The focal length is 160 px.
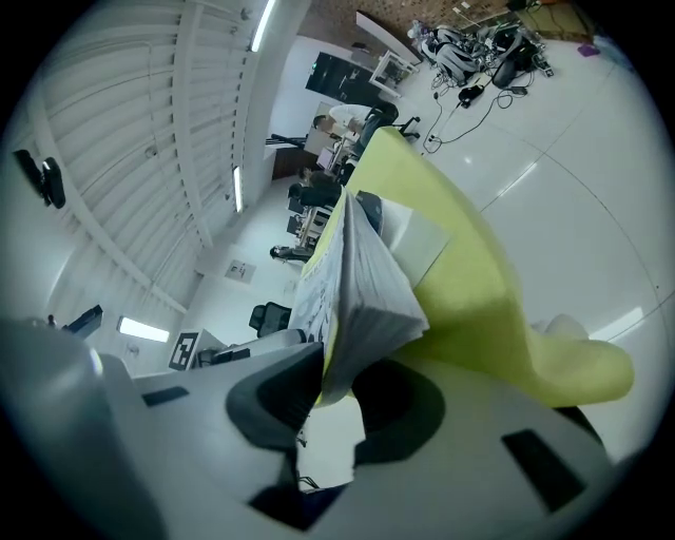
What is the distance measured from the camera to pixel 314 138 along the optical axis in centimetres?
467.6

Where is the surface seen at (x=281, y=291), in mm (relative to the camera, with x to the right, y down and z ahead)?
(-1298, 538, 3505)

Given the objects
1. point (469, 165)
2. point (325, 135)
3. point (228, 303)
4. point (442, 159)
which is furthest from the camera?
point (325, 135)

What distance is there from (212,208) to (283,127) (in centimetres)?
484.4

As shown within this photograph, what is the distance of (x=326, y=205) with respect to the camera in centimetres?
205.7

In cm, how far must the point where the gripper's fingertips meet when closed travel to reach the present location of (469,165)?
142.6

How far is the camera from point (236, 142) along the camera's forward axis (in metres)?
2.634

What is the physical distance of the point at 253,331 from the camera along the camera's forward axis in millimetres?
2959

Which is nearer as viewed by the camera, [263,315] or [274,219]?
[263,315]

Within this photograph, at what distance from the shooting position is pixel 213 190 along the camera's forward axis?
2727 mm

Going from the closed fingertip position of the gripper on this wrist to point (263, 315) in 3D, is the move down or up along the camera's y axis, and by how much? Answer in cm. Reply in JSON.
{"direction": "down", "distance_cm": 59.3}

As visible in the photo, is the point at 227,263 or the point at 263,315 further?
the point at 227,263

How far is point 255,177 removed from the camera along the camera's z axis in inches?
149.79

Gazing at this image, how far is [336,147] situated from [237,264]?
3.196 metres

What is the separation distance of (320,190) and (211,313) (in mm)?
3227

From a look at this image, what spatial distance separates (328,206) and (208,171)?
2.580m

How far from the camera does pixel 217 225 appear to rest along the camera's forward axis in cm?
339.2

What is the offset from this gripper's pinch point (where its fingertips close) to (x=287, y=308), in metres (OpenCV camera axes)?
(-0.699, 0.512, 2.030)

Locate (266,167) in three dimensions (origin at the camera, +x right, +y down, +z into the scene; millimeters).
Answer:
(-2210, -3112, 4209)

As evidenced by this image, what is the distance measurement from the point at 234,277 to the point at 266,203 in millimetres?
2573

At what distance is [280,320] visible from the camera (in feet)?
6.723

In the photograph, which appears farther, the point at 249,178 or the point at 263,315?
the point at 249,178

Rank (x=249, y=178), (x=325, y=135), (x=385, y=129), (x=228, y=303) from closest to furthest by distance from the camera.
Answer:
(x=385, y=129), (x=228, y=303), (x=249, y=178), (x=325, y=135)

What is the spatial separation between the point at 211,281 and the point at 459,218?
4.147 metres

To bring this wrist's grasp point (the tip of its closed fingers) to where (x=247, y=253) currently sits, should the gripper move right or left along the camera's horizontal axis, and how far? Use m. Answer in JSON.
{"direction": "left", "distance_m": 2.211}

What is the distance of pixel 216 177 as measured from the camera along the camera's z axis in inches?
104.10

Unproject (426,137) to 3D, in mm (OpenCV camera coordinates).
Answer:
(973, -1435, 1333)
